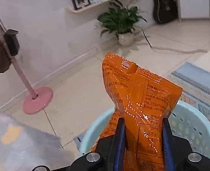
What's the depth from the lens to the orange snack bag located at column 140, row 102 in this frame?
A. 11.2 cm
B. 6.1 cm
A
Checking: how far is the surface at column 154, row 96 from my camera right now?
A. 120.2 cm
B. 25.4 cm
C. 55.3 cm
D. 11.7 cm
D
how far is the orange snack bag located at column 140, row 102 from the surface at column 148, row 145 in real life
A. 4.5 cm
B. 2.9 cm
B
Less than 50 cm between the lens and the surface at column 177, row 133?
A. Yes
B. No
A
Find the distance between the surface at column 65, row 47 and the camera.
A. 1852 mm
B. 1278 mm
A
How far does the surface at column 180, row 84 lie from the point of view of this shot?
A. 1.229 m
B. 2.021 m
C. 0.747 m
C
